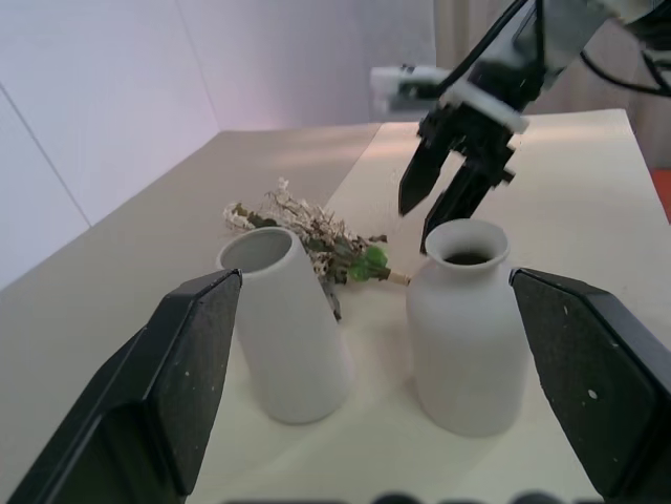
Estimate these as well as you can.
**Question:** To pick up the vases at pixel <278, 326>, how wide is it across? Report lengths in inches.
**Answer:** approx. 2.6 in

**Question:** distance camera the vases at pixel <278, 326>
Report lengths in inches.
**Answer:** approx. 10.0 in

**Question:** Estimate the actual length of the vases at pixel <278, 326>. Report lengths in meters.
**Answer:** approx. 0.144 m

